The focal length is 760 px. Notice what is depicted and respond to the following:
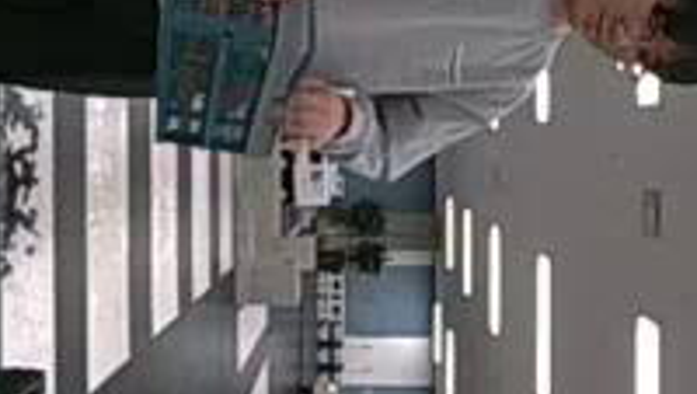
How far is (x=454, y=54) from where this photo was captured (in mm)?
1519

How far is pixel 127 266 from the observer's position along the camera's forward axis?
3687 mm

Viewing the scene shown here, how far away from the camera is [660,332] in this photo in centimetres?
403.1

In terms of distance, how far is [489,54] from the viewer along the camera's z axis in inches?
60.27

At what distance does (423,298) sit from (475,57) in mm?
11110

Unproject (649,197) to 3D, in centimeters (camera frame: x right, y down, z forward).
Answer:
(162.2, -0.4, 410.4)

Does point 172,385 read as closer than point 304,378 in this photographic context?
Yes

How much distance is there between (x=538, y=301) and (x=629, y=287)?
2207mm

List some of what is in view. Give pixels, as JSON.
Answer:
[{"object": "teal crate-like box", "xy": [207, 22]}]

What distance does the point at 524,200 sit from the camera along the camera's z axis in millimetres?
7377

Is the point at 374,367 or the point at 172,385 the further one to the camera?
the point at 374,367

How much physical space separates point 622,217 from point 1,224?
3.55m

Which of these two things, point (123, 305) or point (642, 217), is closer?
point (123, 305)

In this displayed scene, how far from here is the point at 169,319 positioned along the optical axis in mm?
4448

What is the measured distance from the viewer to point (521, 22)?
148.8 cm

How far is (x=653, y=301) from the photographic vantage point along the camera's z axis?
4.13m

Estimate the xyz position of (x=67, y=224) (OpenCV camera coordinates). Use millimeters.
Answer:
(-1091, 107, 2927)

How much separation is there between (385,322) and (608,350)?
7.81m
